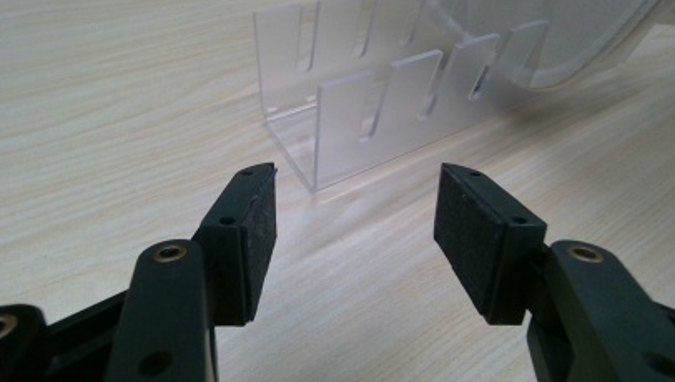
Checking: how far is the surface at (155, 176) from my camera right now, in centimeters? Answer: 18.9 cm.
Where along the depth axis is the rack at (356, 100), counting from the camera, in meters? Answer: 0.155 m.
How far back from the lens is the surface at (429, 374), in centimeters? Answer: 14.0 cm.
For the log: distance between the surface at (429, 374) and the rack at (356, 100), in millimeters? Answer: 115 mm.
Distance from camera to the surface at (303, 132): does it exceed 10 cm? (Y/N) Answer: Y.
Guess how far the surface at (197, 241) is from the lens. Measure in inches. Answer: 3.0 in.
